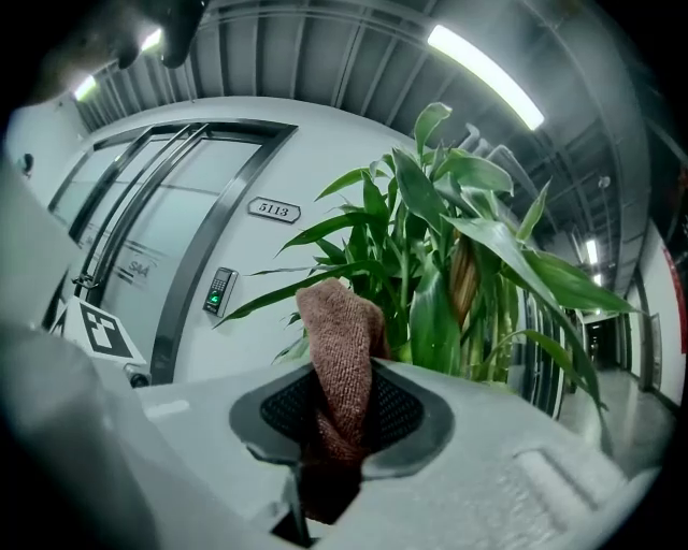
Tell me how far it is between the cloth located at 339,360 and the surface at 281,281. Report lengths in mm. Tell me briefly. Roughly 600 mm.
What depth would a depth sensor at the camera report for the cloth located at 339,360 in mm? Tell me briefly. The depth is 77 mm.
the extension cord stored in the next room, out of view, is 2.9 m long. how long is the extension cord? the extension cord is 2.9 m long.
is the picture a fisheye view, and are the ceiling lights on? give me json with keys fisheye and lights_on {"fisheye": true, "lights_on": true}
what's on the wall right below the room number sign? a keypad device with a green light is mounted on the wall below the sign.
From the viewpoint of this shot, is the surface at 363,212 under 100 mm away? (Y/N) N
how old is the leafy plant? can't tell from a photo
